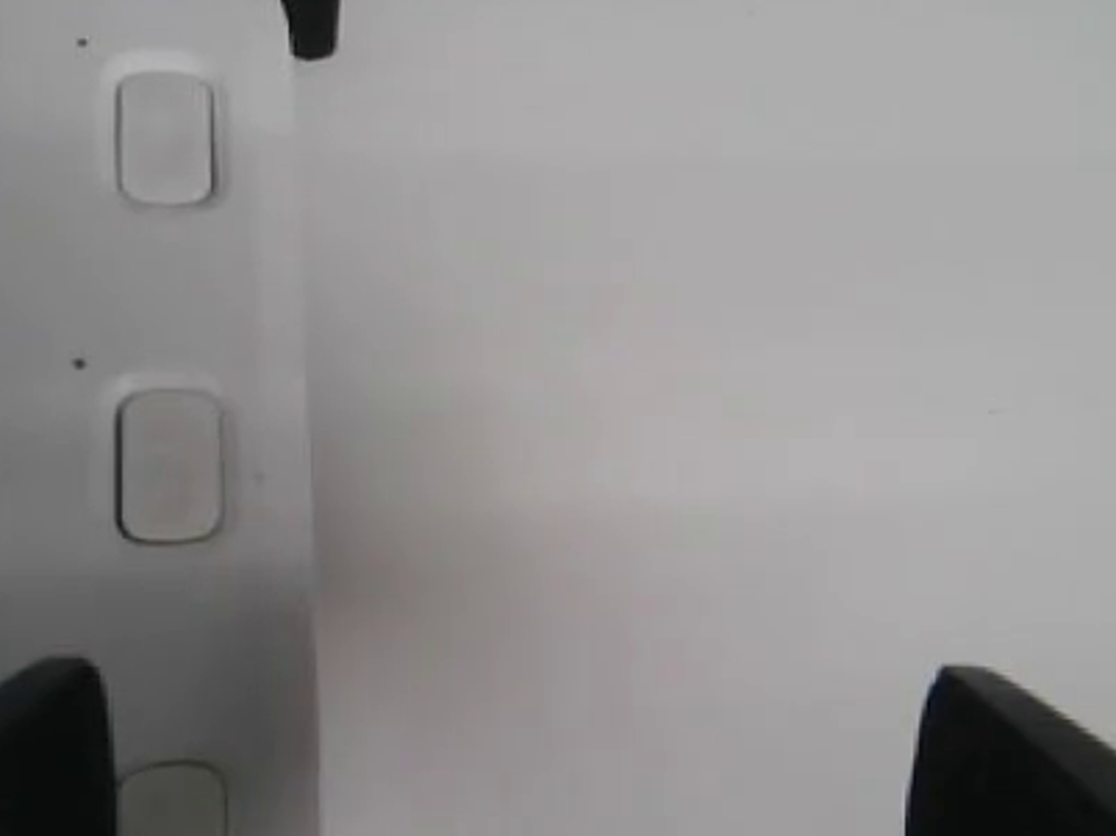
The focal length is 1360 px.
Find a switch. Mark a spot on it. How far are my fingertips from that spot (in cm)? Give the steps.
Where the fingertips would meet: at (514, 833), depth ≈ 12.0 cm
Switch: at (170, 429), depth ≈ 15.5 cm
Ahead = object depth - fingertip depth = 15.5 - 12.0 = 3.5 cm
Right of the fingertips ≈ -3.9 cm
Down from the fingertips ≈ -3.6 cm
Distance = sqrt(ahead^2 + right^2 + down^2) = sqrt(3.5^2 + (-3.9)^2 + (-3.6)^2) = 6.4 cm
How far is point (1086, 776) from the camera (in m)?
0.096
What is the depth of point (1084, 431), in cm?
20.8
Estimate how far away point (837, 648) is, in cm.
19.0
